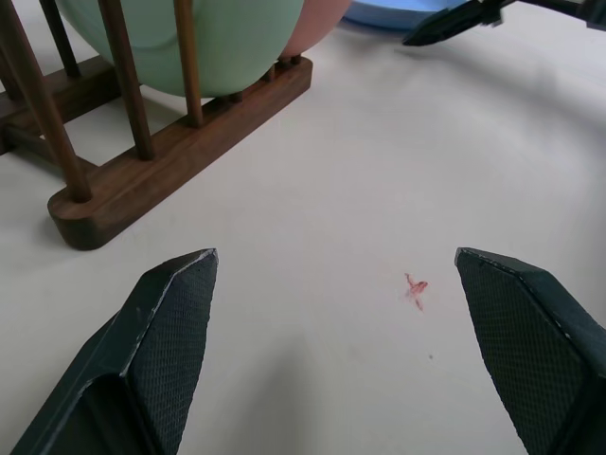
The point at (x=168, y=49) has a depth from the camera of 18.8 centimeters.
